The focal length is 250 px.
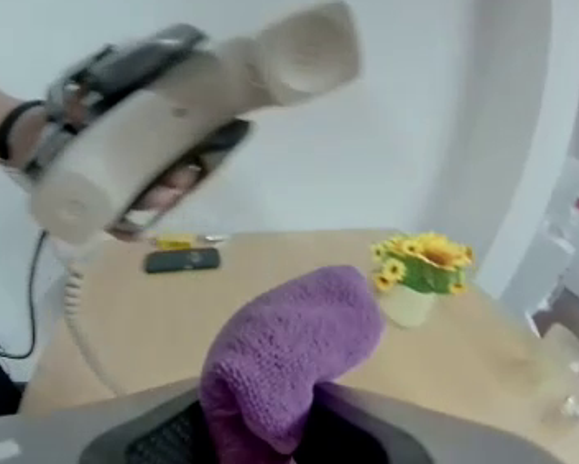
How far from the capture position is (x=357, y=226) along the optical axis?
882 mm

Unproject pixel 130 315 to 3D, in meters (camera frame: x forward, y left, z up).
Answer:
(0.360, 0.272, -0.139)

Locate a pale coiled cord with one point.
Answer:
(73, 308)

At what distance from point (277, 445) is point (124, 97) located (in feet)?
0.59

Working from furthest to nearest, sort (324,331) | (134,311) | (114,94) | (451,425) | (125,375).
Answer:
(134,311)
(125,375)
(114,94)
(324,331)
(451,425)

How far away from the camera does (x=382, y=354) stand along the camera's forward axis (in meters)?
0.37

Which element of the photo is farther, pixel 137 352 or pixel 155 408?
pixel 137 352

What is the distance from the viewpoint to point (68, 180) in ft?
0.34

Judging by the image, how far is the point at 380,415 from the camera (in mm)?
63

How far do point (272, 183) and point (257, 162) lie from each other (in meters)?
0.07

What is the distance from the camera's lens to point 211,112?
135mm

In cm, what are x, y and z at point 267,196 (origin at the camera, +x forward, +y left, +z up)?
(71.3, 6.3, 10.2)

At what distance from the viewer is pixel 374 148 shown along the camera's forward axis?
2.530 ft

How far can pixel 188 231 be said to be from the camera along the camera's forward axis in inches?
26.10

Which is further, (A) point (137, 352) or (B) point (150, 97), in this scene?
(A) point (137, 352)

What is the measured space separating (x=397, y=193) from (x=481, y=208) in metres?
0.38

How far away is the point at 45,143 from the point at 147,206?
8.3 cm

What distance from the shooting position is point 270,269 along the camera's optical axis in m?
0.56
